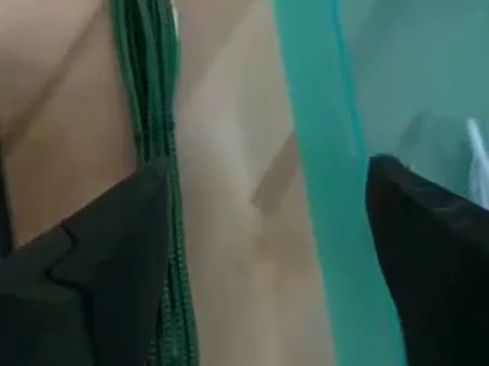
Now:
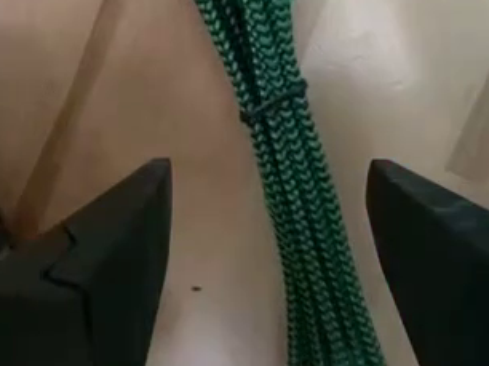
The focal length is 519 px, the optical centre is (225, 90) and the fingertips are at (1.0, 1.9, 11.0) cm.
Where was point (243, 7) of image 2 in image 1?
[148, 73]
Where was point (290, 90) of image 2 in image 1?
[166, 127]
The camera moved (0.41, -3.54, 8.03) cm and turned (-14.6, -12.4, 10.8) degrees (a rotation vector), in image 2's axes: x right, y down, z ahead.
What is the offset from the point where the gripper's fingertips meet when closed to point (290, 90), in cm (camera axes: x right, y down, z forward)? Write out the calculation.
Same point in image 1: (166, 127)
Lens distortion: small
Without the rotation = (166, 127) rotated by (14.6, 12.4, -10.8) degrees = (274, -6)
Disparity in y = -6 - 90 = -96 px
Pixels from centre = -6 - 90 = -96 px
Depth = (focal length * move down - pixels from centre * move ahead) / disparity = (519 * (-3.54) - (-96) * 8.03) / (-96) = (-1837.26 - (-770.88)) / (-96) = -1066.38 / (-96) = 11.1 cm
Right of the camera = (x - centre x) * depth / focal length = (290 - 225) * 11.1 / 519 = 1.4 cm
Down from the camera = (y - centre y) * depth / focal length = (90 - 90) * 11.1 / 519 = 0.0 cm
Offset = (right, down, depth) - fingertips = (1.4, 0.0, 11.1) - (1.0, 1.9, 11.0) = (0.4, -1.9, 0.1) cm
Would closing now pinch that exact spot? maybe
